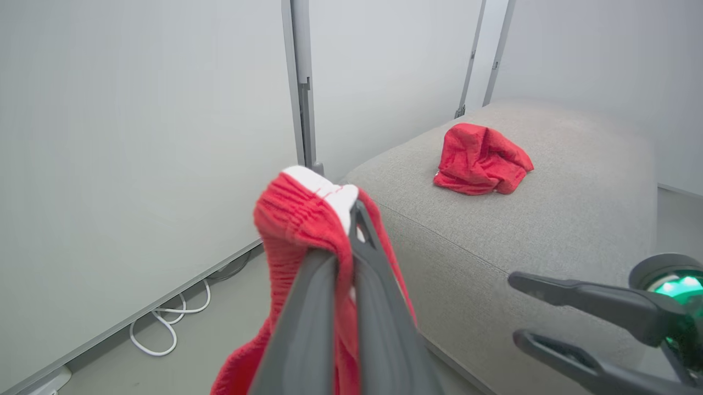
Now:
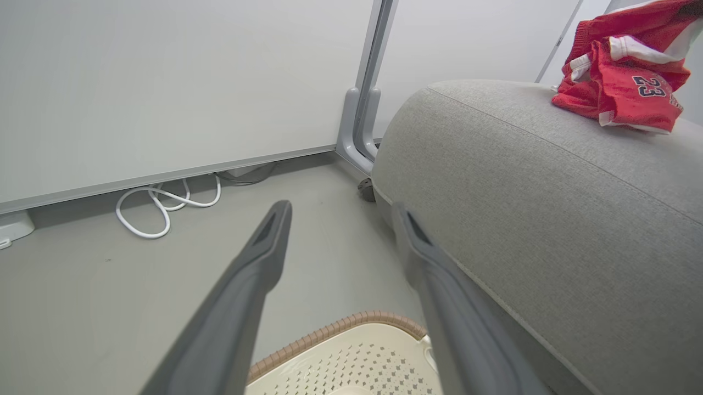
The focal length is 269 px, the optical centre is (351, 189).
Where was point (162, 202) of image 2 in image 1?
[165, 318]
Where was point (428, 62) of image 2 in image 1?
[357, 126]
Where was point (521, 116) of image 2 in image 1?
[408, 206]
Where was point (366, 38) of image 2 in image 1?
[295, 135]
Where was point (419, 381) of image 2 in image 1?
out of view
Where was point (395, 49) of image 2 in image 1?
[323, 130]
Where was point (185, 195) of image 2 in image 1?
[182, 305]
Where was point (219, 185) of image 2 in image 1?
[208, 286]
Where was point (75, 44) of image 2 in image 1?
[68, 241]
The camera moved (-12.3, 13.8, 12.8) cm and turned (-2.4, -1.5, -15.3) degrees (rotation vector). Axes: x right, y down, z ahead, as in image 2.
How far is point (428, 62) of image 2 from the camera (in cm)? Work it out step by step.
Match in image 1: (357, 126)
Lens distortion: small
Without the rotation = (357, 126) rotated by (2.4, 1.5, 15.3) degrees = (382, 119)
Parallax in y = 119 - 62 = 57 px
Pixels from centre = 119 - 189 = -70 px
Depth = (focal length * move down - pixels from centre * move ahead) / parallax = (269 * 13.8 - (-70) * 12.8) / 57 = (3712.2 - (-896)) / 57 = 4608.2 / 57 = 80.8 cm
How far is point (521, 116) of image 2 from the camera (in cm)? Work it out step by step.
Match in image 1: (408, 206)
Lens distortion: small
Without the rotation = (408, 206) rotated by (2.4, 1.5, 15.3) degrees = (410, 210)
Parallax in x = 410 - 521 = -111 px
Pixels from centre = 410 - 351 = 59 px
Depth = (focal length * move right - pixels from centre * move ahead) / parallax = (269 * (-12.3) - 59 * 12.8) / (-111) = (-3308.7 - 755.2) / (-111) = -4063.9 / (-111) = 36.6 cm
